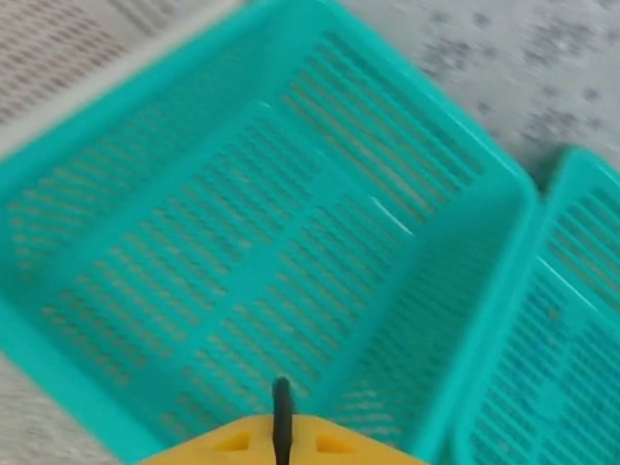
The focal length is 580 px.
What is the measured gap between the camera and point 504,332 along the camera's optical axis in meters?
0.37

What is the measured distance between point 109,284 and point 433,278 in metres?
0.24

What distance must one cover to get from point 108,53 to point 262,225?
0.19m

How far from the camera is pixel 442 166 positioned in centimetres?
48.2

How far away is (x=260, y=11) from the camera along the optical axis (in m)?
0.41

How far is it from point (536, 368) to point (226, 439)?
494 millimetres

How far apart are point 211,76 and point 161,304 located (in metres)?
0.16

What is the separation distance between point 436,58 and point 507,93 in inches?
2.76

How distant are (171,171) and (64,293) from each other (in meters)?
0.12

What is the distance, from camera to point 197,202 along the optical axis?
43.2cm

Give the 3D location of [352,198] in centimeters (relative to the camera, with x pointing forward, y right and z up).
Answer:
(50.7, 3.6, 3.0)

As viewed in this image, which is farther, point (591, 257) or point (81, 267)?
point (591, 257)

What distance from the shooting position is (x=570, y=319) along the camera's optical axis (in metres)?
0.57

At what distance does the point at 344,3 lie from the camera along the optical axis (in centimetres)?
48.6

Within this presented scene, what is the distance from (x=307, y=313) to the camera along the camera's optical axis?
43.2 centimetres

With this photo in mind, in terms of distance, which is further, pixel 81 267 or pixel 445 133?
pixel 445 133

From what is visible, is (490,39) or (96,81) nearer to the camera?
(96,81)

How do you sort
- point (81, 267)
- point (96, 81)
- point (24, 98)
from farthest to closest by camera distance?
point (24, 98) → point (81, 267) → point (96, 81)

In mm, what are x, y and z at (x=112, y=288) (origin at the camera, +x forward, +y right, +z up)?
(370, -129, -37)

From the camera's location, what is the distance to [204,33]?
0.37m

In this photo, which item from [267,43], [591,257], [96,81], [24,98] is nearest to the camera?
[96,81]

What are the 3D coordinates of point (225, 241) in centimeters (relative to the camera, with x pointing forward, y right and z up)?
(42.8, -6.3, -0.7)

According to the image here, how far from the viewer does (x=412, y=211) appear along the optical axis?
20.17 inches
